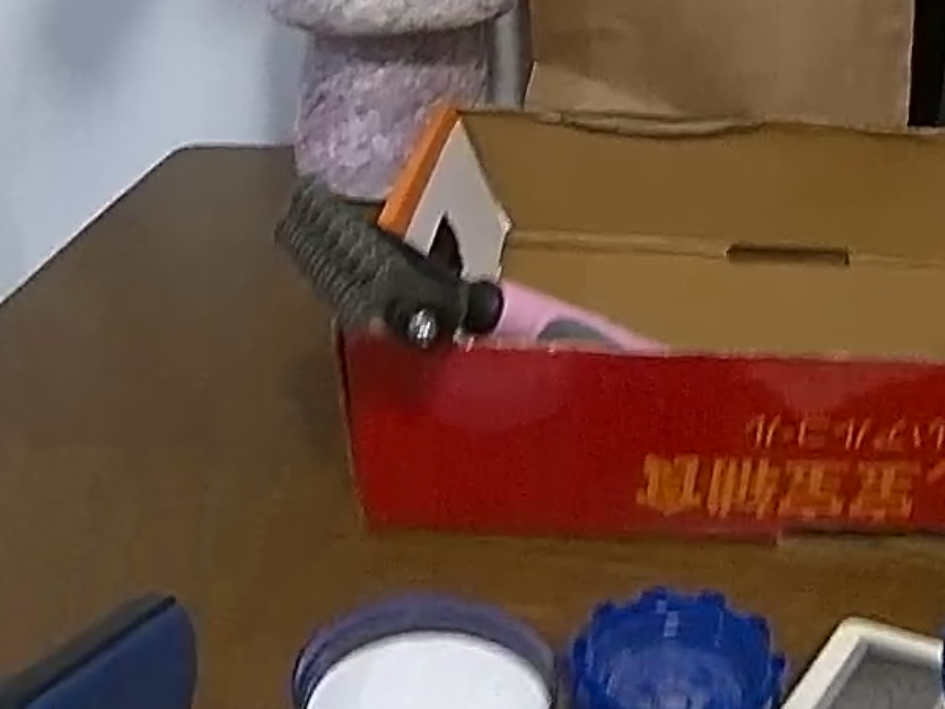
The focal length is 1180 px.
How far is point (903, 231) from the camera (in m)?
0.539
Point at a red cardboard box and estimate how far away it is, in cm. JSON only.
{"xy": [832, 447], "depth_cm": 33.3}
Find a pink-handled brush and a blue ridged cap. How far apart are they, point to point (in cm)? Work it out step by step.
Pink-handled brush: at (392, 274), depth ≈ 29.6 cm
Blue ridged cap: at (675, 675), depth ≈ 28.0 cm
Gap in the image plane ≈ 12.2 cm
Depth gap = 29.6 - 28.0 = 1.6 cm
Total distance = sqrt(gap in the image plane^2 + depth gap^2) = sqrt(12.2^2 + 1.6^2) = 12.3 cm
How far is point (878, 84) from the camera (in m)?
0.577
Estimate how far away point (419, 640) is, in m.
0.306
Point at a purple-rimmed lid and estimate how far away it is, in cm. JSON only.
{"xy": [423, 706], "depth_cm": 28.4}
